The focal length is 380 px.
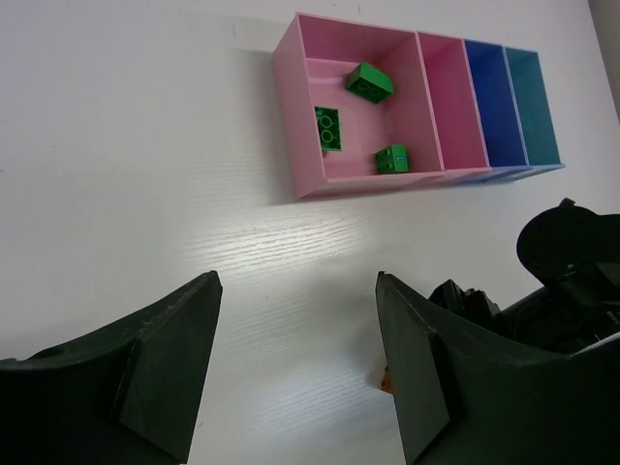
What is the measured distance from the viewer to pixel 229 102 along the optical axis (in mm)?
388

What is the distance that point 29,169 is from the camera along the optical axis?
30.4 cm

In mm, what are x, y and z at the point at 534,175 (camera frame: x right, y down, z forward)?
(348, -90, 594)

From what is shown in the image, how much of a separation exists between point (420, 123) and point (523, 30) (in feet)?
1.268

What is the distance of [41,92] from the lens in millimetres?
316

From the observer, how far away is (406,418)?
4.07 inches

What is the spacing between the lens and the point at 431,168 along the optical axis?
422 mm

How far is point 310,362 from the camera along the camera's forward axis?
38.6 centimetres

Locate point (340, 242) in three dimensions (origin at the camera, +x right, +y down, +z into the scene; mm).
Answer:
(30, 11, 421)

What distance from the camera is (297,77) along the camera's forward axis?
368mm

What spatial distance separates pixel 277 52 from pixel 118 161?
19.9 cm

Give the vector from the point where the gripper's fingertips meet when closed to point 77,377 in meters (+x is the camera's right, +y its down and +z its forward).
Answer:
(-0.031, 0.004, -0.089)

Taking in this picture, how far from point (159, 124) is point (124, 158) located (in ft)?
0.151

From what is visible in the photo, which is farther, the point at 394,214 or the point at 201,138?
the point at 394,214

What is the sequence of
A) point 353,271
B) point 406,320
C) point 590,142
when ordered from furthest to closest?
point 590,142, point 353,271, point 406,320

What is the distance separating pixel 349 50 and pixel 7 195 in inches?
14.29

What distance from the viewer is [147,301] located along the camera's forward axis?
0.328 m

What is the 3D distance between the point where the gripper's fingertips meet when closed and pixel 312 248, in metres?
0.256

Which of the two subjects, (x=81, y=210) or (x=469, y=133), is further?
(x=469, y=133)

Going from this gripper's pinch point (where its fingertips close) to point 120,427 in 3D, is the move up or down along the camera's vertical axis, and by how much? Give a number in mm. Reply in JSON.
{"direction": "down", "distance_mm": 19}

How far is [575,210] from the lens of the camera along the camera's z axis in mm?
259

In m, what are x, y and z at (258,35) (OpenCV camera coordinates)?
(-0.061, -0.217, 0.414)

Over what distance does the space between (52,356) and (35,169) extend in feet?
0.996

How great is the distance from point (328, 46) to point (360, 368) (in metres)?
0.355

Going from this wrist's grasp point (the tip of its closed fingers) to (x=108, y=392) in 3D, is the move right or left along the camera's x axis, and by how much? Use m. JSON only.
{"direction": "left", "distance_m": 0.031}

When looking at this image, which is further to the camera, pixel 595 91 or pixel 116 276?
pixel 595 91

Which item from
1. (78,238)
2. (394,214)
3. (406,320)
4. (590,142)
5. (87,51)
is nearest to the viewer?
(406,320)
